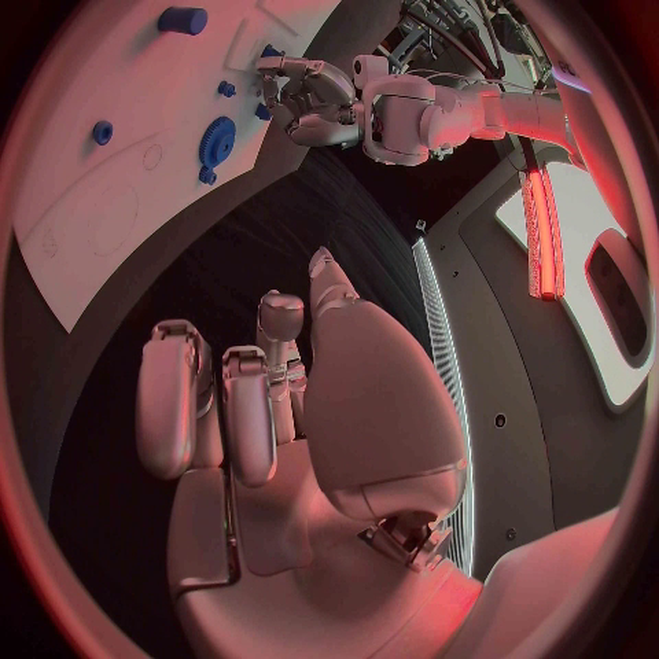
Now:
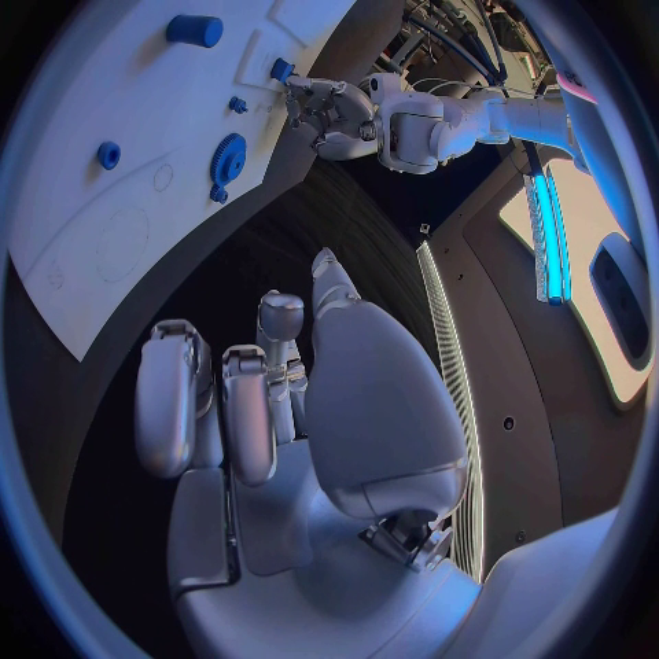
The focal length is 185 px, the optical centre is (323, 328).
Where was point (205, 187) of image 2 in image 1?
[194, 168]
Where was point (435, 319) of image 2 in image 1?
[430, 317]
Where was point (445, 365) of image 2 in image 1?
[438, 363]
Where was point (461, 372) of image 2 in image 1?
[455, 371]
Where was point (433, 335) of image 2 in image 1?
[426, 332]
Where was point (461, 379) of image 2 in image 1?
[455, 378]
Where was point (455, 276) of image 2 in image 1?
[450, 273]
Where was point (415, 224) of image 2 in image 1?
[411, 220]
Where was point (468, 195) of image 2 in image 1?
[466, 194]
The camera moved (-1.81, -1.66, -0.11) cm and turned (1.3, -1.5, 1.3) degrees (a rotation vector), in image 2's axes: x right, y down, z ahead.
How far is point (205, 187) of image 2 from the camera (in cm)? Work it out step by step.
In image 1: (194, 168)
Lens distortion: too large to triangulate
Depth ≈ 18.6 cm
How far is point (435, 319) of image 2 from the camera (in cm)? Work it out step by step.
In image 1: (430, 317)
Lens distortion: too large to triangulate
Depth ≈ 184.8 cm
